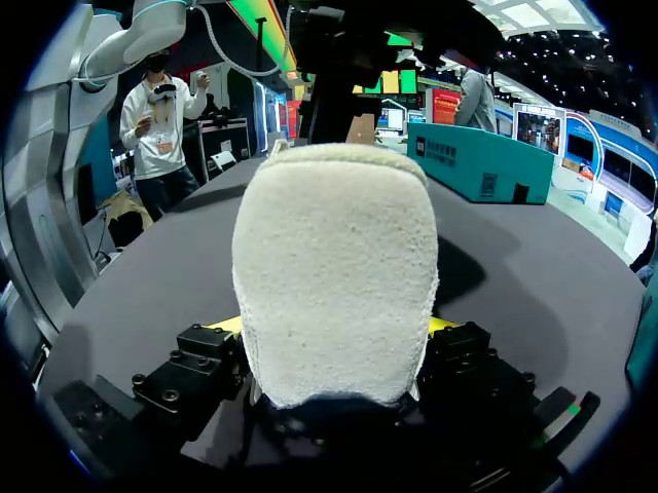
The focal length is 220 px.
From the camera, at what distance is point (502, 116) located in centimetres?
498.3

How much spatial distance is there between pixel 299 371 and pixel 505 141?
45.9cm

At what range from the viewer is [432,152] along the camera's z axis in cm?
48.1

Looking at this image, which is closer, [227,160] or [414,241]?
[414,241]

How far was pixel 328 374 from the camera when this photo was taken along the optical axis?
0.054 metres

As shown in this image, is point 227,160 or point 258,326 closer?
point 258,326

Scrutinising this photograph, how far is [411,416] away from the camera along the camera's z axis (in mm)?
76

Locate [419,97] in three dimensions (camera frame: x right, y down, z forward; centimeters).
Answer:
(272.9, -441.4, 549.8)

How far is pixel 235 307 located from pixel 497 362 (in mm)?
176

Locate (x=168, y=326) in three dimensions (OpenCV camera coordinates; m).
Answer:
(-0.138, 0.075, 0.132)

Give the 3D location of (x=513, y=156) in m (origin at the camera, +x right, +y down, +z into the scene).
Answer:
(0.356, -0.158, 0.300)

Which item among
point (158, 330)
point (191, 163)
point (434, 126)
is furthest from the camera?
point (191, 163)

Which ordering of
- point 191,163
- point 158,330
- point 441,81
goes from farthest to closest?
point 441,81
point 191,163
point 158,330

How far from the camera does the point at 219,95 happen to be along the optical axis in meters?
3.594

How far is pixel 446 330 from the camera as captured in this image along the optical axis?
0.076 meters

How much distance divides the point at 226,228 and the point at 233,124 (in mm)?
2432

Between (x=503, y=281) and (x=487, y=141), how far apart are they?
268mm

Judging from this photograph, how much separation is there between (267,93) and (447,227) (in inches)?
265.08

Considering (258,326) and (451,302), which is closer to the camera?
(258,326)

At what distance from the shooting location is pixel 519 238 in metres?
0.235

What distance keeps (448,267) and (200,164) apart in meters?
2.096

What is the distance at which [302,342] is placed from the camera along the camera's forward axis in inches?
2.14

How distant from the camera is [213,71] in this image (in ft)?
10.682
